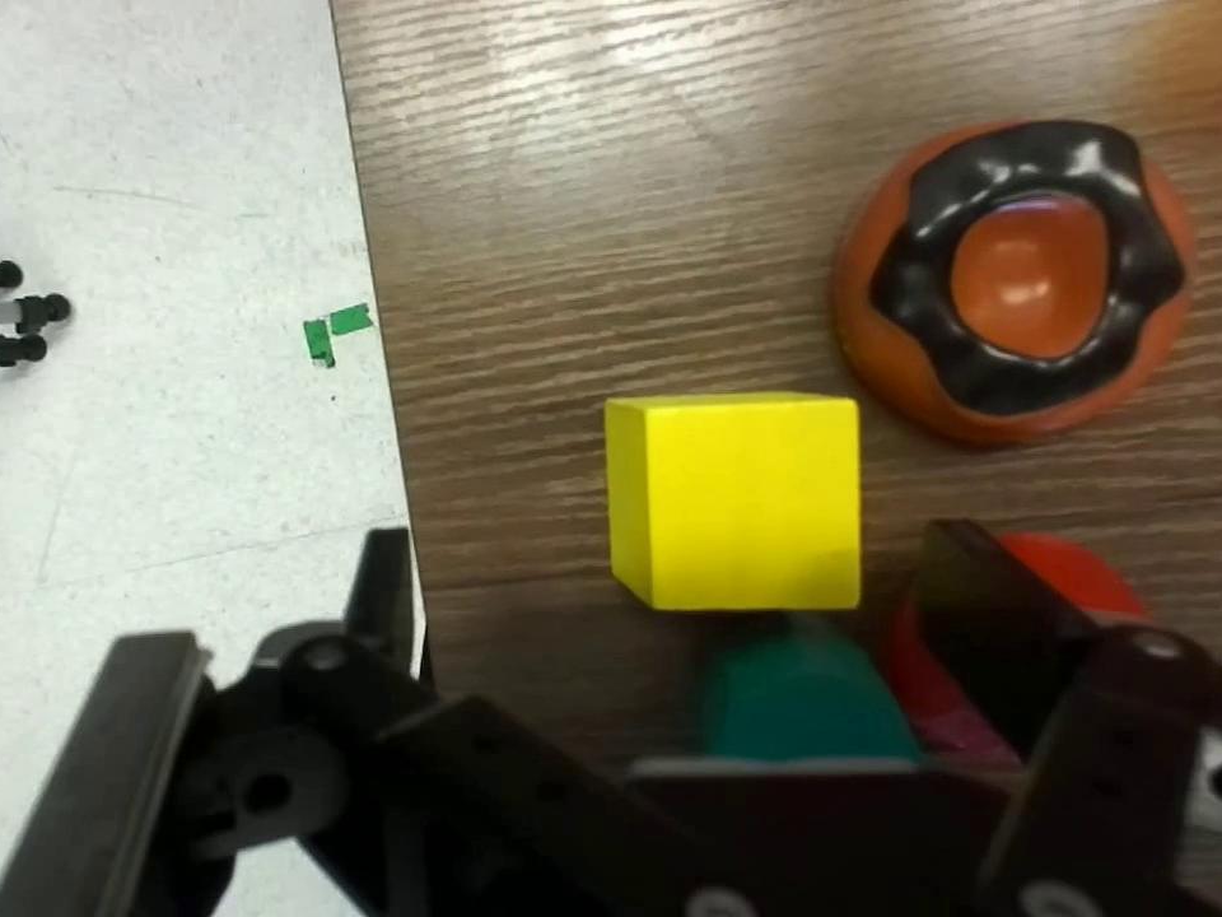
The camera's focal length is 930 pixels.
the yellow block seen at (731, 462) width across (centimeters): 5.0
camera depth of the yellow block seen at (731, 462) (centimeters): 17.7
